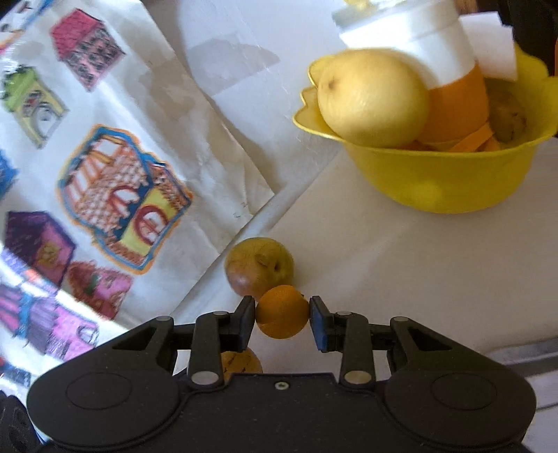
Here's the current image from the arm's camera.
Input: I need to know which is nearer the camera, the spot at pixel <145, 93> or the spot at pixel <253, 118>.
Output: spot at pixel <145, 93>
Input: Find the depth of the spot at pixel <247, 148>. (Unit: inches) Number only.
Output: 8.4
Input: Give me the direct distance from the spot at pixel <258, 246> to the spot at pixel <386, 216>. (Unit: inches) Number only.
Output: 4.2
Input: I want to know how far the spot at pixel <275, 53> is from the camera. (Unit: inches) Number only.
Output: 7.2
